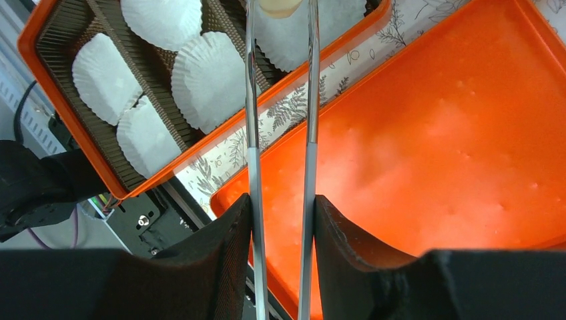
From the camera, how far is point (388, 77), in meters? Looks like 0.24 meters.
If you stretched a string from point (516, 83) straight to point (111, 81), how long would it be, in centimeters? That's roughly 38 centimeters.
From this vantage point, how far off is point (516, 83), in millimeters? 209 millimeters.
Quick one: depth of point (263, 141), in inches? It's roughly 12 inches from the lens.
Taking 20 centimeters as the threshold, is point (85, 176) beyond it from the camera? yes
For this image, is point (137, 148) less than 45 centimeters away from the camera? yes
